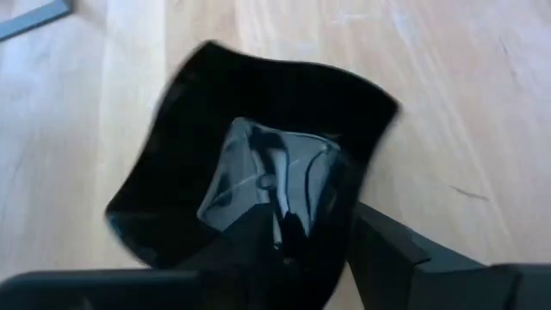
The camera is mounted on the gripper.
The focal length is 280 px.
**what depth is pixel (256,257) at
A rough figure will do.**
7 centimeters

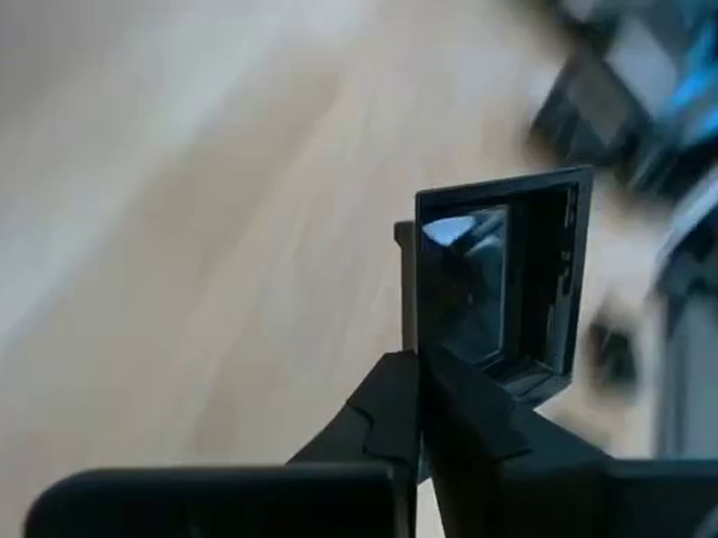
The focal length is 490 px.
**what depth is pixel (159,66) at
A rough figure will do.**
24 centimeters

